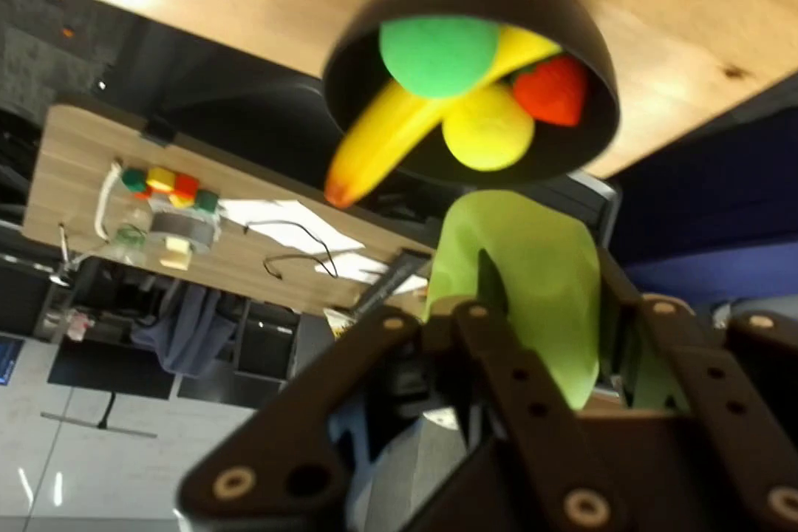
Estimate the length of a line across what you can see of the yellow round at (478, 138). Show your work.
Physical size ≈ 5.2 cm
Endpoints: (455, 157), (520, 106)
Size in pixels = sqrt((520 - 455)^2 + (157 - 106)^2) = 83 px
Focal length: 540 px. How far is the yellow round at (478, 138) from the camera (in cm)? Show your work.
Distance from the camera = focal length * physical size / size in pixels = 540 * 5.2 / 83 = 33.8 cm
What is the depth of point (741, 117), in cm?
153.1
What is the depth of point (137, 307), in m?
4.560
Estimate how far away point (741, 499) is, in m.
0.068
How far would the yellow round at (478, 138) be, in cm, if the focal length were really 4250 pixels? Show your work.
Distance from the camera = focal length * physical size / size in pixels = 4250 * 5.2 / 83 = 266.3 cm
